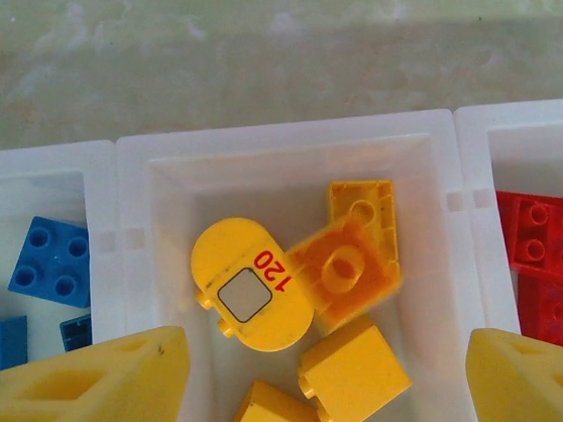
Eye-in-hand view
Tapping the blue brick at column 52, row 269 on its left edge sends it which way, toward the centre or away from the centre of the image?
toward the centre

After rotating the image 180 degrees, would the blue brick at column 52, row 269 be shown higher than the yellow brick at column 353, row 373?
no

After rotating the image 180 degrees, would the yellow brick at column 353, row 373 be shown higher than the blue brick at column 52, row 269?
yes

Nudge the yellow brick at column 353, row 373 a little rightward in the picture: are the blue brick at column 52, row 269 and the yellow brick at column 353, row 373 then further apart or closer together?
further apart

